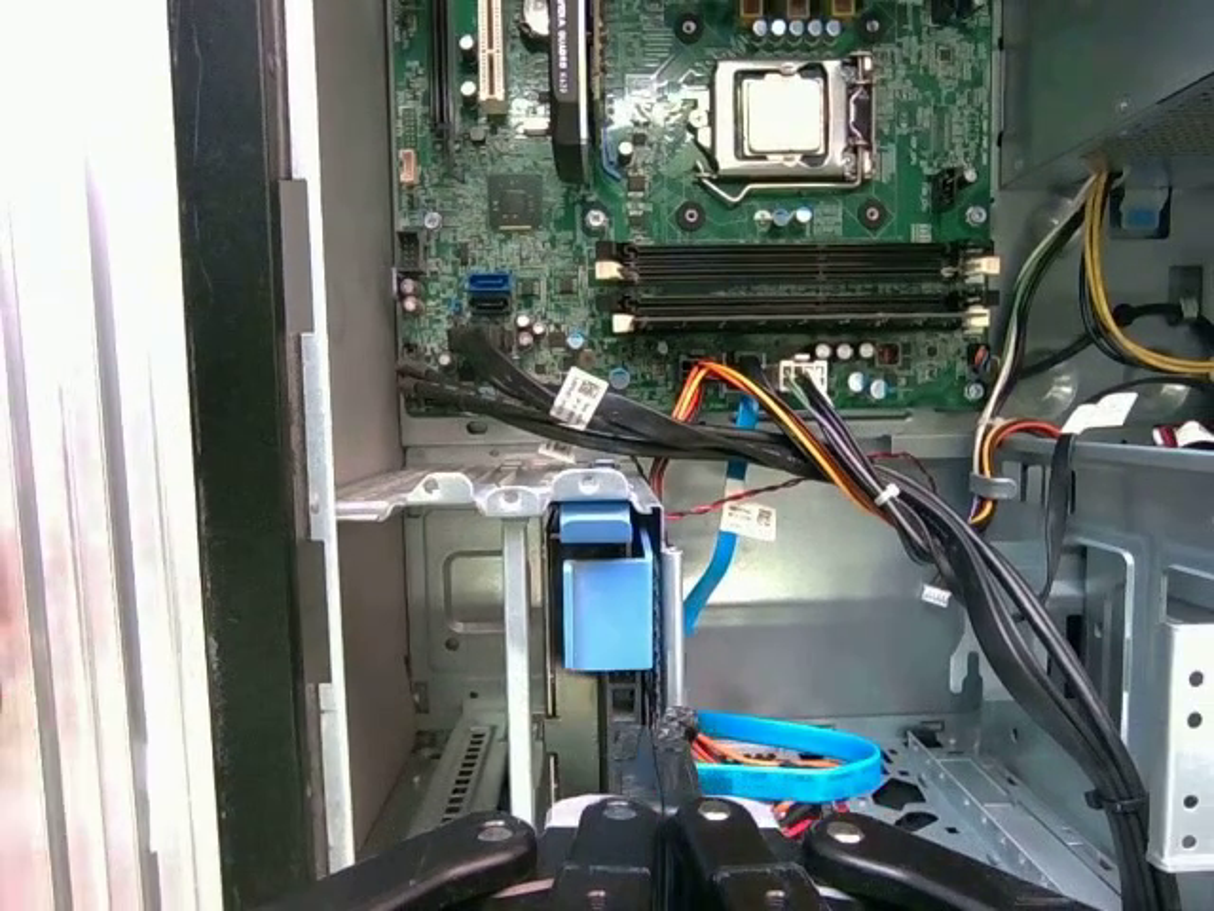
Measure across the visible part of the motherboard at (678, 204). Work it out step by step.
True span ≈ 24.2 cm
Edges: (397, 204), (989, 204)
Apparent span = 989 − 397 = 592 px
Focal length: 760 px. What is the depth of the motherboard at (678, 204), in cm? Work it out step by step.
Distance from the camera = focal length × true span ÷ apparent span = 760 × 24.2 ÷ 592 = 31.1 cm
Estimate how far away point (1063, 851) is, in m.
0.254
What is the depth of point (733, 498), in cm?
26.4
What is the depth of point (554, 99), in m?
0.236
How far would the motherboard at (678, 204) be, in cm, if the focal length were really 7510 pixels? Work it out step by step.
Distance from the camera = focal length × true span ÷ apparent span = 7510 × 24.2 ÷ 592 = 307.0 cm
